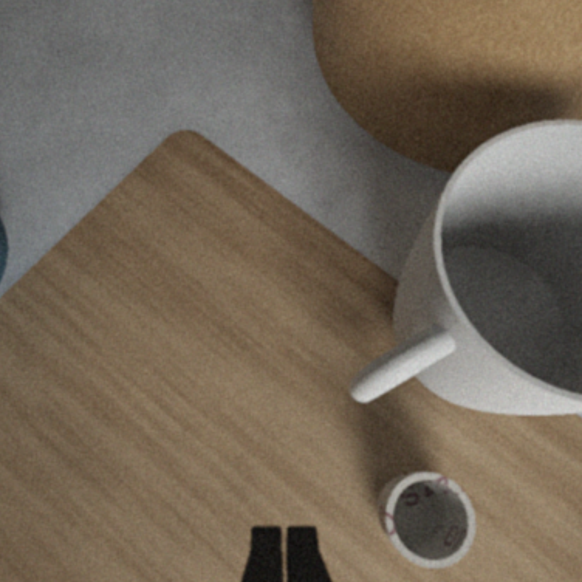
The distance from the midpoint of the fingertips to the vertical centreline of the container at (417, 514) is 5 cm.
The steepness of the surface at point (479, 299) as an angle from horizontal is 0 degrees.
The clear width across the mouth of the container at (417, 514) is 3 cm.
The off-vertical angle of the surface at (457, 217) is 5 degrees.
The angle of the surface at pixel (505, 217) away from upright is 6 degrees.
